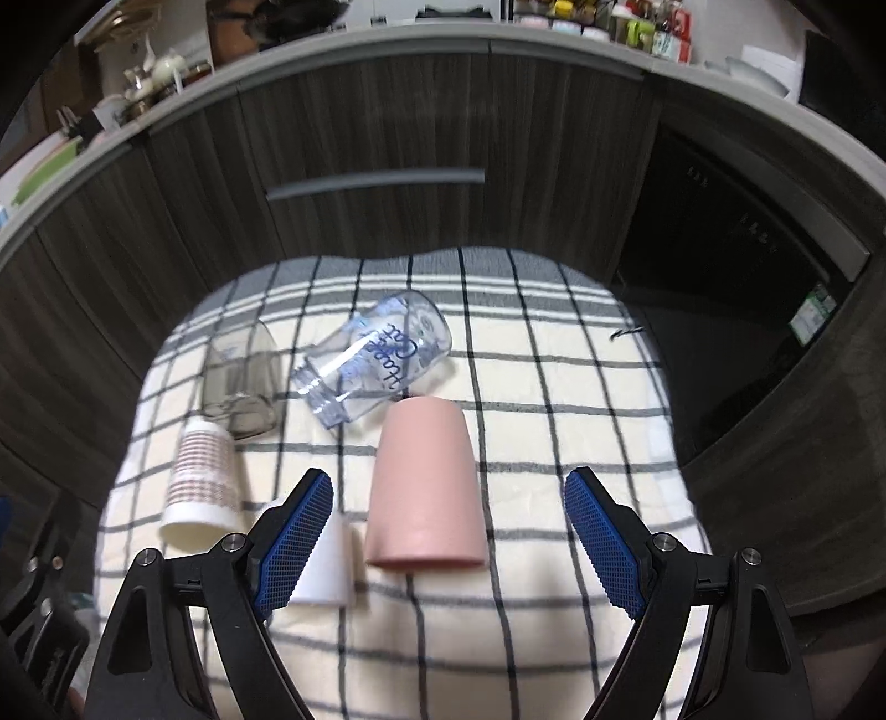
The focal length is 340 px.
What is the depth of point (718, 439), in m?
0.477
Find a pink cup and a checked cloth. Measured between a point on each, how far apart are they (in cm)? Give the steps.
Pink cup: pixel (426, 513), depth ~ 17.2 cm
Checked cloth: pixel (527, 636), depth ~ 18.0 cm
Offset across the image ~ 12.3 cm
Depth offset = 18.0 - 17.2 = 0.8 cm
Total distance = sqrt(offset across the image**2 + depth offset**2) = sqrt(12.3**2 + 0.8**2) = 12.3 cm
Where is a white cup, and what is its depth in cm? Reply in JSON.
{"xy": [201, 511], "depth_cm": 16.8}
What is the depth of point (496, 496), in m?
0.244
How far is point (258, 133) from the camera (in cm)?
59.6
